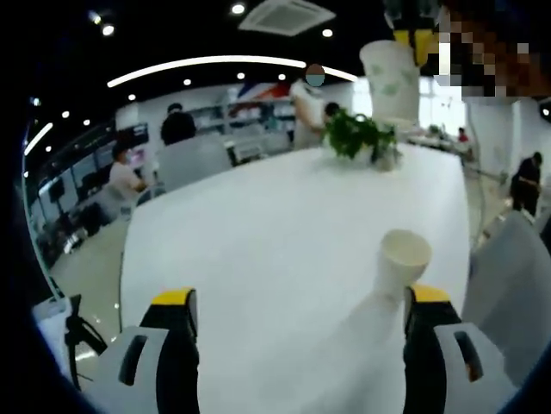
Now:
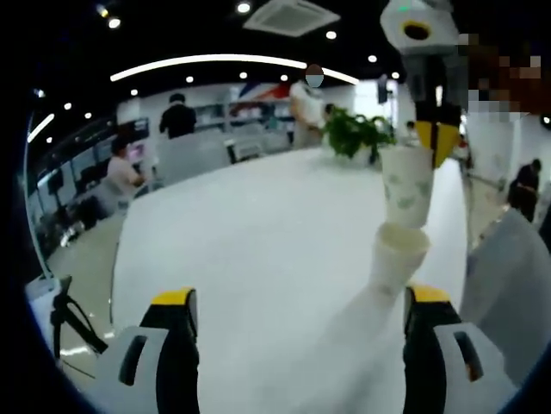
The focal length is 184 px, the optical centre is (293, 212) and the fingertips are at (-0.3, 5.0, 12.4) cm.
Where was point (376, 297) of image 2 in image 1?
[380, 305]
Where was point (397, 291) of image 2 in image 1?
[400, 298]
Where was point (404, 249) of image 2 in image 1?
[408, 260]
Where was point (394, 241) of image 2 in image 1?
[398, 252]
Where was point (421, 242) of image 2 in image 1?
[424, 252]
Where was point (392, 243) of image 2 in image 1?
[396, 254]
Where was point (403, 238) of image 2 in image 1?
[407, 249]
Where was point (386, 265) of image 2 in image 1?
[390, 274]
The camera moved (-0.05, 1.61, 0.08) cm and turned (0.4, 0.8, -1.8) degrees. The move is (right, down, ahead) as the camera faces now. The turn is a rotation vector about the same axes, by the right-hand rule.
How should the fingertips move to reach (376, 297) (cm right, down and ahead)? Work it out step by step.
In image 1: (380, 305)
Lens distortion: too large to triangulate
Depth by eye ≈ 23.6 cm
Right of the camera ≈ 12.5 cm
Down from the camera ≈ 12.9 cm
Offset = (right, down, depth) - fingertips = (12.5, 12.9, 23.6) - (-0.3, 5.0, 12.4) = (12.8, 7.9, 11.2) cm
If I closed now, would that point be between the fingertips? no
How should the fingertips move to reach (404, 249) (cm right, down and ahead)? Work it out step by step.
In image 1: (408, 260)
Lens distortion: too large to triangulate
Depth by eye ≈ 17.7 cm
Right of the camera ≈ 12.4 cm
Down from the camera ≈ 4.2 cm
Offset = (right, down, depth) - fingertips = (12.4, 4.2, 17.7) - (-0.3, 5.0, 12.4) = (12.7, -0.8, 5.3) cm
If I closed now, would that point be between the fingertips? no
